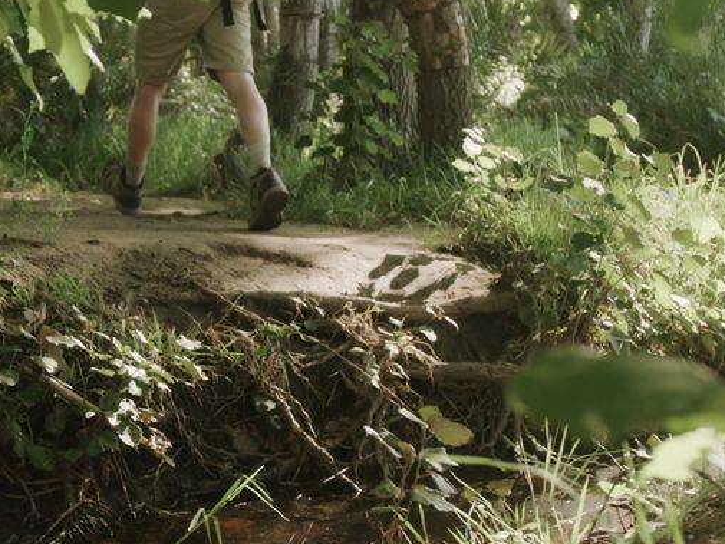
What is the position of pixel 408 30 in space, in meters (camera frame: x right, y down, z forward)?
(0.26, -1.36, 6.45)

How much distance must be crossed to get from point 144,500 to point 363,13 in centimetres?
385

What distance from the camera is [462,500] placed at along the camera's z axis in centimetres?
371

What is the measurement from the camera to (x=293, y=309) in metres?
4.04

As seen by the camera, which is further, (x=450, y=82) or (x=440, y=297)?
(x=450, y=82)

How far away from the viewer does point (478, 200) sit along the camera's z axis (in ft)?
16.9

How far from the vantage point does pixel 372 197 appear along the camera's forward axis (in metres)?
5.94

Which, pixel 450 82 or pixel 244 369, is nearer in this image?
pixel 244 369

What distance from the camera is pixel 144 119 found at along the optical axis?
520 centimetres

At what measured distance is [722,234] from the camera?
4286 mm

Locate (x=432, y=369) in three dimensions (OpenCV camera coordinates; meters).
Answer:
(0.24, 0.34, 4.01)

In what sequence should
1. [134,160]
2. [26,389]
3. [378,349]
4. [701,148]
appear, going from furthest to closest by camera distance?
[701,148] → [134,160] → [378,349] → [26,389]

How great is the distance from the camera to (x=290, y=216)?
229 inches

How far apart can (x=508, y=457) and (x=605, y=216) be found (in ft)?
3.50

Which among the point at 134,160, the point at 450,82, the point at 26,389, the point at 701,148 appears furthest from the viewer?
the point at 701,148

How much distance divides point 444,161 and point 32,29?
4.23m

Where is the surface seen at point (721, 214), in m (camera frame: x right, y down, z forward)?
(1.55, -0.25, 5.05)

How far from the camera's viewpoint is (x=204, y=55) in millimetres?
4989

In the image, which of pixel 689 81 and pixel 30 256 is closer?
pixel 30 256

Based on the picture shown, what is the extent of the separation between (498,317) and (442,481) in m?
1.69

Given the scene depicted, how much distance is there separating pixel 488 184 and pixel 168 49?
60.0 inches

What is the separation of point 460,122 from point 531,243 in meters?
1.87

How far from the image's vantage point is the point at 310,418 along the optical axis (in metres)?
3.92
